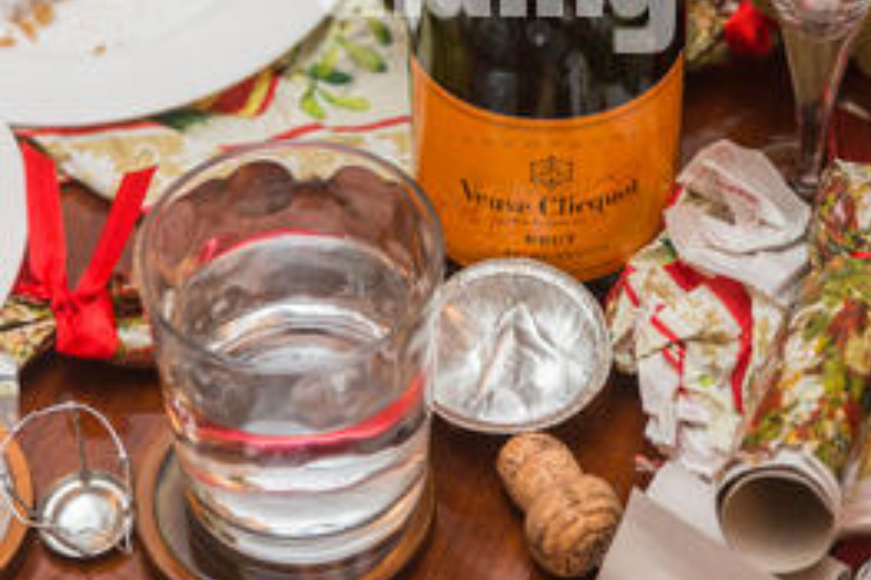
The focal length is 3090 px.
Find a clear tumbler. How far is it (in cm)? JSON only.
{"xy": [296, 346], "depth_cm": 97.0}
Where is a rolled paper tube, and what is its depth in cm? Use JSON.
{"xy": [822, 379], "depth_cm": 93.4}
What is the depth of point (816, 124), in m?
1.031
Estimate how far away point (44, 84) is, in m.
1.091
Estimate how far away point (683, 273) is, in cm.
100.0
